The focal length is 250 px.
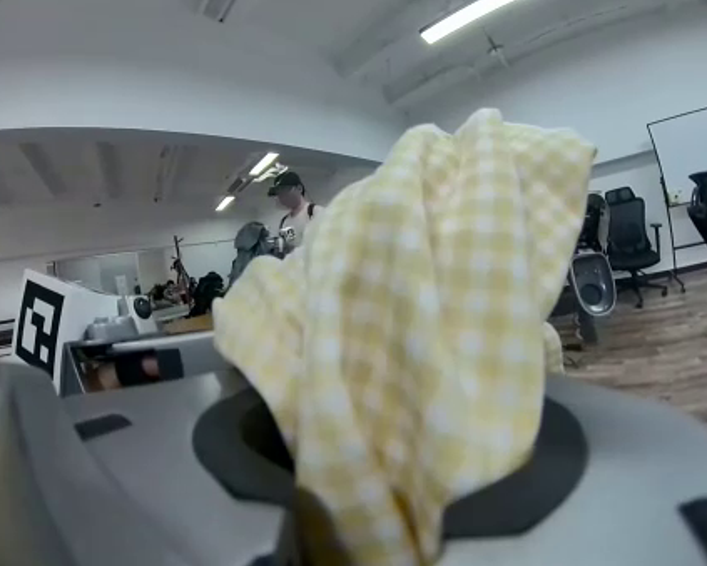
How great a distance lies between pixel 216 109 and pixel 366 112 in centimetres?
170.7

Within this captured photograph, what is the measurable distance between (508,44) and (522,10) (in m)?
0.409

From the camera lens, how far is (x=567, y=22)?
1.086 m

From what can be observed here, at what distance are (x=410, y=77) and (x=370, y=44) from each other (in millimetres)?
772

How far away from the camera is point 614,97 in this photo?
4.088ft

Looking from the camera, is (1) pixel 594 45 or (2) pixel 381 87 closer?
(1) pixel 594 45

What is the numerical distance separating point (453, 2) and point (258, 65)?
183.8cm

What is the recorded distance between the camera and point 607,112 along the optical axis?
1362 mm

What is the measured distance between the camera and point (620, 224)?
1.548 m

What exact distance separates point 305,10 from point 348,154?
1432mm

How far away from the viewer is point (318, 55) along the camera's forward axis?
198.2 centimetres

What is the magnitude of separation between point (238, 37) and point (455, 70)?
2315mm

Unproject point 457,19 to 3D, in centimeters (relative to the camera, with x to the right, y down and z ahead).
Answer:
(71.3, -194.3, 113.2)

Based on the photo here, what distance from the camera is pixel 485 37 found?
159.8cm

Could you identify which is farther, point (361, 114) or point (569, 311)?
point (361, 114)

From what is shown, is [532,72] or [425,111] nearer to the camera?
[532,72]

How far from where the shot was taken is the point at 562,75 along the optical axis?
4.970 feet

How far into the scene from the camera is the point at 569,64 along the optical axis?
1408mm

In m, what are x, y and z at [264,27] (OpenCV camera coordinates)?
(-0.929, -2.243, 1.555)

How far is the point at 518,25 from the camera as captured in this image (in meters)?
1.355

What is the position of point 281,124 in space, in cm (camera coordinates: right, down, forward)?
(-62.9, -125.8, 179.1)
